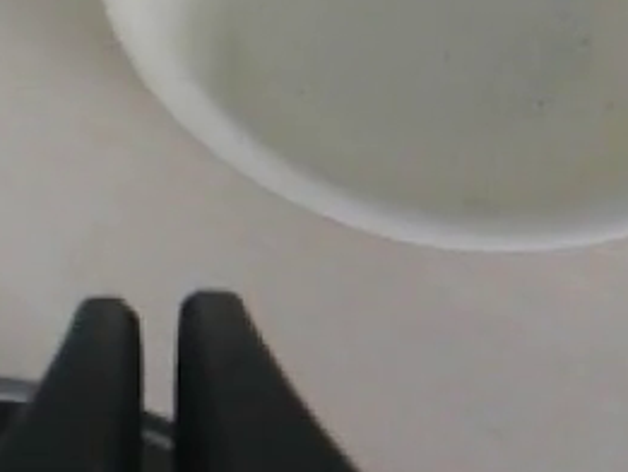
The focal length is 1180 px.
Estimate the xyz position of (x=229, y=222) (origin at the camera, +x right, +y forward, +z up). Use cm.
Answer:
(-1.6, 23.1, 0.2)

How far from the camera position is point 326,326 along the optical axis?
0.226 m

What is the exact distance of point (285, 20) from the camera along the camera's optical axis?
244 millimetres

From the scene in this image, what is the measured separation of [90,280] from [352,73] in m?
0.067

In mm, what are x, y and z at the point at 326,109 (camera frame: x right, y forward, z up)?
(3, 238, 25)

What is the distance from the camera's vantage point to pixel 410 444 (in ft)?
0.724

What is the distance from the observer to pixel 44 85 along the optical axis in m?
0.239

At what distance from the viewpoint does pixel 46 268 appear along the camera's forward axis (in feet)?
0.747

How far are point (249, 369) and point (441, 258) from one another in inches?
5.23

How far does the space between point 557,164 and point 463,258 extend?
0.087 feet

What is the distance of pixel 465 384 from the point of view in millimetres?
224

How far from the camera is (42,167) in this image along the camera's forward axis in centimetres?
23.3

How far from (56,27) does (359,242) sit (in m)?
0.077

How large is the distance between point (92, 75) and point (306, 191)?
8.2cm

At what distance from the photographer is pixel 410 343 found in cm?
22.6

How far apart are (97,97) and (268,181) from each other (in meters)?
0.076

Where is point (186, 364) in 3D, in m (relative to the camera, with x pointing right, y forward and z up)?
(-0.011, 0.101, -0.011)

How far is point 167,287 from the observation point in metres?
0.227
